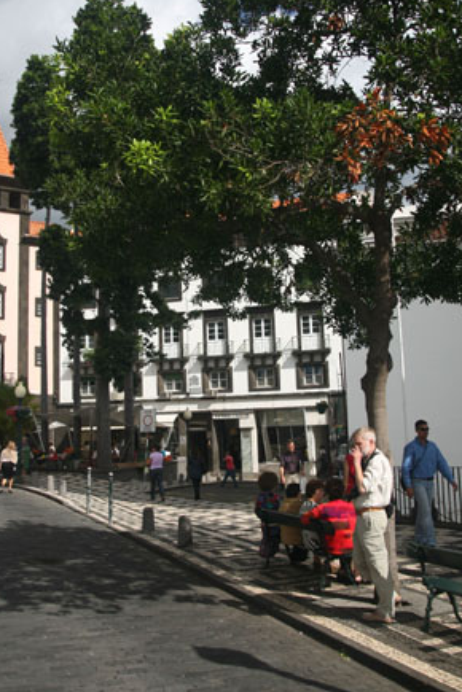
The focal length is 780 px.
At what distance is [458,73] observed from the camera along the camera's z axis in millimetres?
7593

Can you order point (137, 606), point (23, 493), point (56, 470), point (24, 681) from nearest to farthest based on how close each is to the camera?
1. point (24, 681)
2. point (137, 606)
3. point (23, 493)
4. point (56, 470)

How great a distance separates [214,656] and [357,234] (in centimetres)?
514

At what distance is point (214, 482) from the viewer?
30442 millimetres

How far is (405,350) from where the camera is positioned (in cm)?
1772

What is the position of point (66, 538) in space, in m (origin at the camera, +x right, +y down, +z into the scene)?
(-3.09, 3.60, 14.63)

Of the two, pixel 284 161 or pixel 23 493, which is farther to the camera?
pixel 23 493

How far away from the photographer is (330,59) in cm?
906

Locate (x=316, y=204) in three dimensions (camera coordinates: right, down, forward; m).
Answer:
(0.90, -1.50, 8.21)

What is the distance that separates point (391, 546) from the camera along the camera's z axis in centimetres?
796

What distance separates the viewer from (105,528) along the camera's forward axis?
16.3 m

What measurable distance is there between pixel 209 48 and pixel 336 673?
685 centimetres

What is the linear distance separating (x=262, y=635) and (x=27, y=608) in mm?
2732

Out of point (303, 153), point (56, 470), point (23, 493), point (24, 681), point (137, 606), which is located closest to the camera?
point (24, 681)

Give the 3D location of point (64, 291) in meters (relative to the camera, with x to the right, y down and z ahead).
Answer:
(-6.87, -2.24, 31.88)

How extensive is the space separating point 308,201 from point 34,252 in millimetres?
49682

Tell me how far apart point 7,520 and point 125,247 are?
10.2 meters

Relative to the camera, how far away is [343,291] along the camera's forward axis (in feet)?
30.0

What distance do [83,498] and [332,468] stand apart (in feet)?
31.6

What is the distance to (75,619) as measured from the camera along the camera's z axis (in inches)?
321

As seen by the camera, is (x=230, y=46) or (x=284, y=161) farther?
(x=230, y=46)

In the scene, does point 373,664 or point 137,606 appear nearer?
point 373,664

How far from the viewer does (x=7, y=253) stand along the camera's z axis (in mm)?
54386
